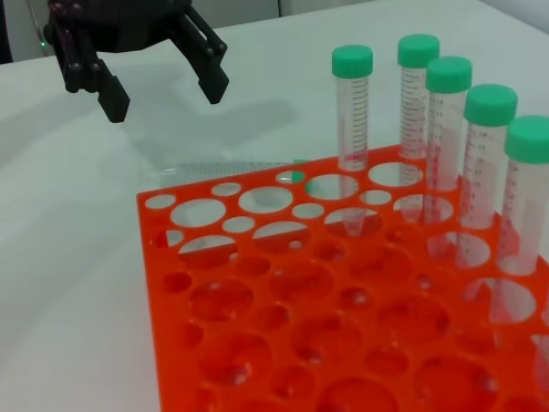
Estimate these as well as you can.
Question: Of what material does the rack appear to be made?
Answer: Plastic

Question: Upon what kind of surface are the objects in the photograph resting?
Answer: A plain white tabletop

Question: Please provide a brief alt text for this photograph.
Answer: A black gripper hovers near a red rack holding clear tubes with green caps, with another tube lying behind the rack.

Question: Looking at this photo, what's the depth of the orange rack @ (276, 304)? Report lengths in m. Leave out the unit.
Answer: 0.288

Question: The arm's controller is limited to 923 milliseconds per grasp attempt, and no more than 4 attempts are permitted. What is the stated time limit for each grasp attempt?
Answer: 923 milliseconds

